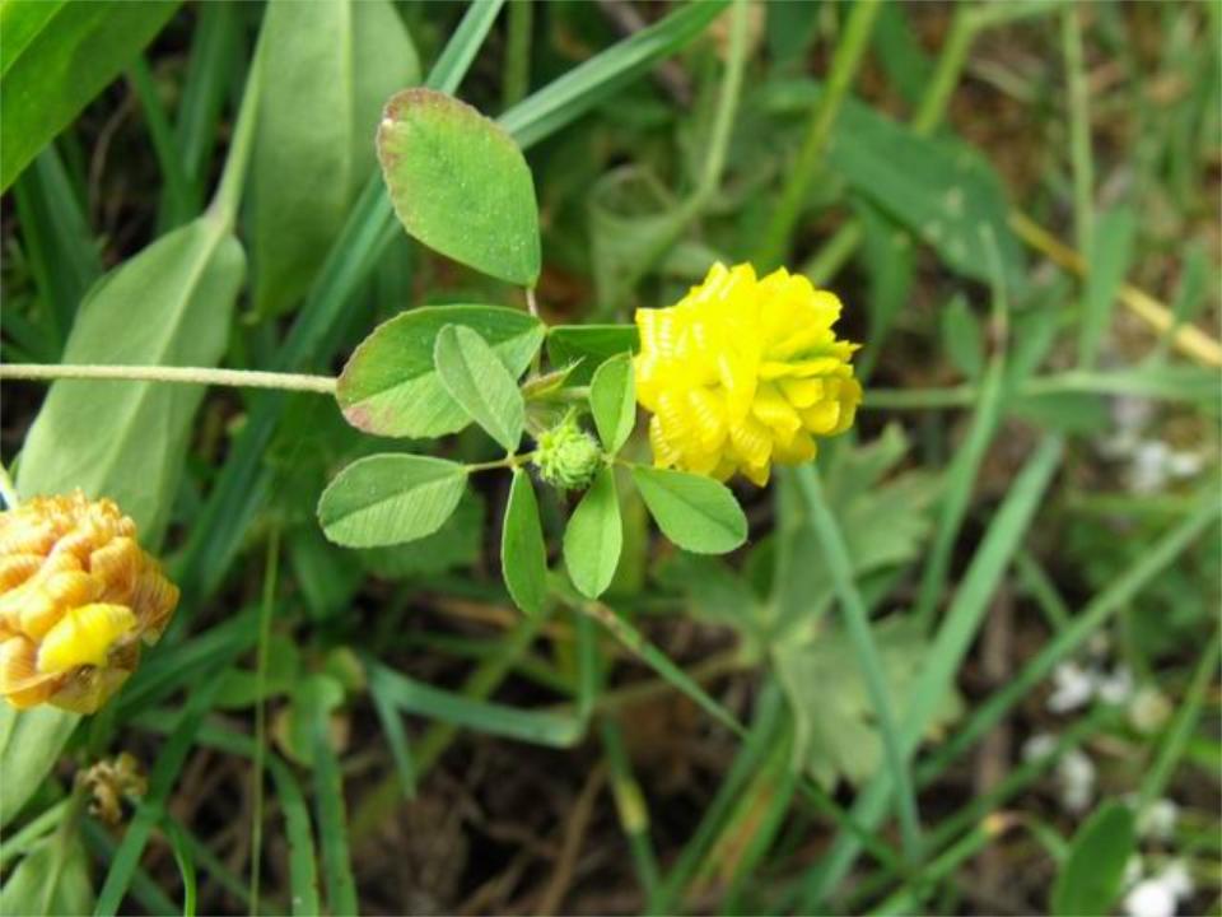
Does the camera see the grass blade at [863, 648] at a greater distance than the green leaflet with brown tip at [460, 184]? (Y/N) Y.
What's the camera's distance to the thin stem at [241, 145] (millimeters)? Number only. 161
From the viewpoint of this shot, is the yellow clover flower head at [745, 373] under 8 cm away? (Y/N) N.
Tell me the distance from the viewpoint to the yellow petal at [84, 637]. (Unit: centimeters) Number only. 12.3
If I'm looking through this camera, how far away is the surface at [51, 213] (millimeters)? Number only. 160
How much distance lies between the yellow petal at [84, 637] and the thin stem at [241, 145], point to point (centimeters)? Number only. 4.9
